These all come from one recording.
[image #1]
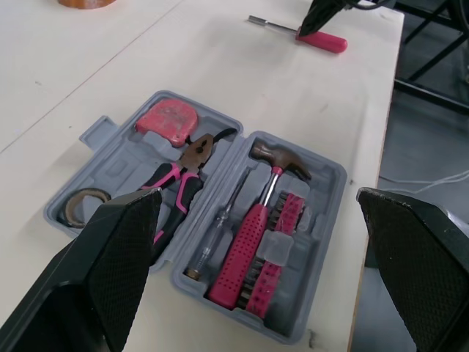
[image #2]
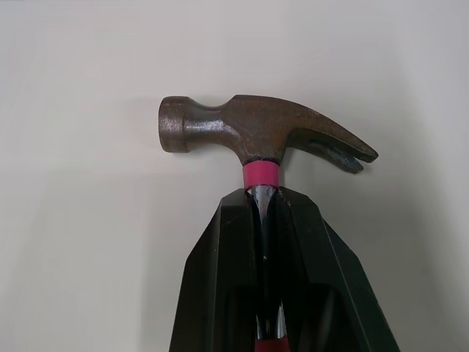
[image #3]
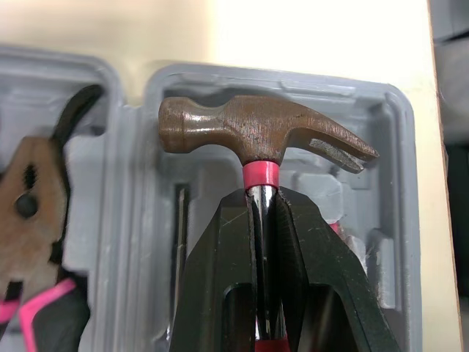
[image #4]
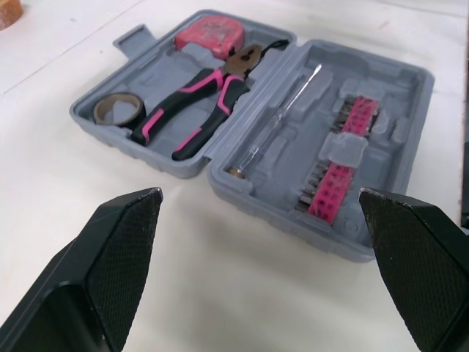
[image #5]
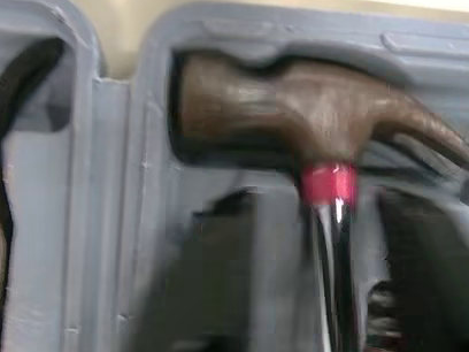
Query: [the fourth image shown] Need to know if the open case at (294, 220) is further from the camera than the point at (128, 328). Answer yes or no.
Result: yes
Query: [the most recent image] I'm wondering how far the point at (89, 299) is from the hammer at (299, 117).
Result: ~6.5 cm
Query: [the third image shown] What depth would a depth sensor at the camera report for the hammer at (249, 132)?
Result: ~9.9 cm
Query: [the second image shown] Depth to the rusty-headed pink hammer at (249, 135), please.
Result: ~9.8 cm
